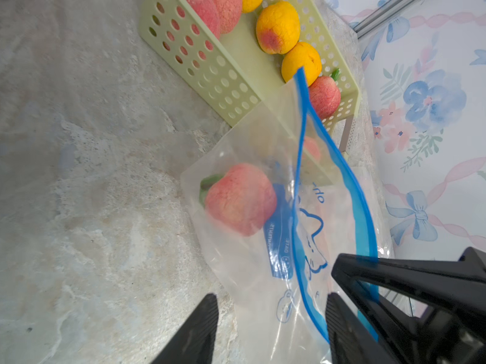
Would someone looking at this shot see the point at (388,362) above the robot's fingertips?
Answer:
No.
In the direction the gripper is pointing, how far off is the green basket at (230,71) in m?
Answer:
0.157 m forward.
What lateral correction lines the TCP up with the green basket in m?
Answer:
0.041 m left, approximately.
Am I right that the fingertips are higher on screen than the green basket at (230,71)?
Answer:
No.
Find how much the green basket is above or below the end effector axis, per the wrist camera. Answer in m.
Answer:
Nudge it 0.091 m up.
